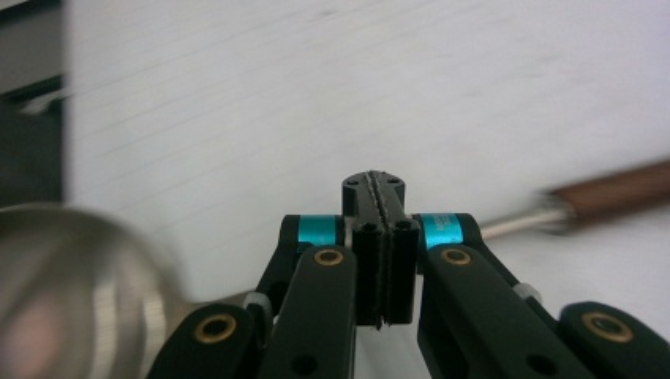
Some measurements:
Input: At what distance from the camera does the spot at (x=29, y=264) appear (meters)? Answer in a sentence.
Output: The spot at (x=29, y=264) lies at roughly 0.140m from the camera.
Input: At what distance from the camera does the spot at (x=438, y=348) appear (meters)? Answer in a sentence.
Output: The spot at (x=438, y=348) lies at roughly 0.068m from the camera.
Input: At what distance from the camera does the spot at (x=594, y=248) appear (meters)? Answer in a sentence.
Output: The spot at (x=594, y=248) lies at roughly 0.120m from the camera.
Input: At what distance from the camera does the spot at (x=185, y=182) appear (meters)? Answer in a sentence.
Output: The spot at (x=185, y=182) lies at roughly 0.156m from the camera.
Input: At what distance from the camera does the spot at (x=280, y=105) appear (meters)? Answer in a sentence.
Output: The spot at (x=280, y=105) lies at roughly 0.177m from the camera.
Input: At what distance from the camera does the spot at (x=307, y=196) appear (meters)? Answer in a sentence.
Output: The spot at (x=307, y=196) lies at roughly 0.145m from the camera.
